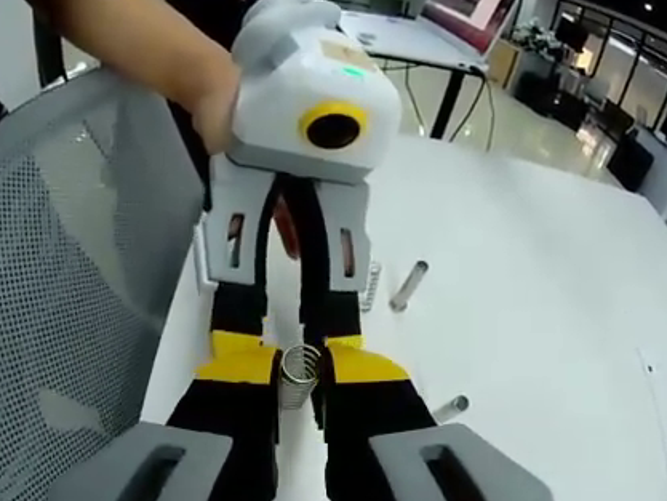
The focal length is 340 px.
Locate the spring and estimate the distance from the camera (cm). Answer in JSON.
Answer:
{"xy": [298, 376], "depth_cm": 12.4}

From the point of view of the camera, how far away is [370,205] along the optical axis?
40.3 cm

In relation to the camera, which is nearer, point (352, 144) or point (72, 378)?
point (352, 144)

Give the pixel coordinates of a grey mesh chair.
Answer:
(5, 303)

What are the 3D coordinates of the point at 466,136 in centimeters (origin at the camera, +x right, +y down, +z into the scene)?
(122.5, -97.7, 278.5)

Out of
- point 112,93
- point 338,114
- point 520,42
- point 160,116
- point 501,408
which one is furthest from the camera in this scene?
point 520,42

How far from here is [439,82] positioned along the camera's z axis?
349.9cm

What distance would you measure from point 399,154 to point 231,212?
0.412m

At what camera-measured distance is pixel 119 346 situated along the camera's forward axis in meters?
0.216

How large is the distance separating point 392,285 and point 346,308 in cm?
16.8

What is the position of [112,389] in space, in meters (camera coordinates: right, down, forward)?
(-0.159, 0.112, 0.201)

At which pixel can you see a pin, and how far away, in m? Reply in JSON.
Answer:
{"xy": [408, 285], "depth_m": 0.281}

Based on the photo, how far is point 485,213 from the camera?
0.449 m

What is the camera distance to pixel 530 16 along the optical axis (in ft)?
12.985

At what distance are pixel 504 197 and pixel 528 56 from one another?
4.940 meters

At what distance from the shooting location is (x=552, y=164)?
2.890 metres

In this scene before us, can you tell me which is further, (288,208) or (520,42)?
(520,42)

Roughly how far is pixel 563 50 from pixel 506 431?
217.51 inches

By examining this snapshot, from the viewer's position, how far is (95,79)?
0.192 m

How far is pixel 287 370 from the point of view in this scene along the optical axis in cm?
12.2
